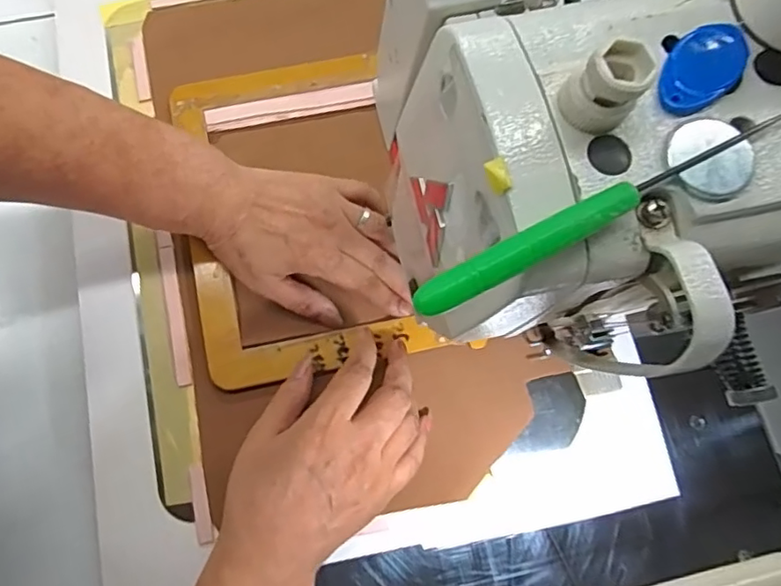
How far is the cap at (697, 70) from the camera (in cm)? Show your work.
Edge pixels: (703, 25), (703, 109)
Actual size ~ 2.5 cm
Size in pixels = 109 - 25 = 84 px
Focal length ~ 570 px
Depth = focal length * actual size / size in pixels = 570 * 2.5 / 84 = 17.0 cm
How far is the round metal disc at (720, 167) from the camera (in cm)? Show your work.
Edge pixels: (666, 159), (754, 159)
Actual size ~ 2.5 cm
Size in pixels = 754 - 666 = 88 px
Depth = focal length * actual size / size in pixels = 570 * 2.5 / 88 = 16.2 cm
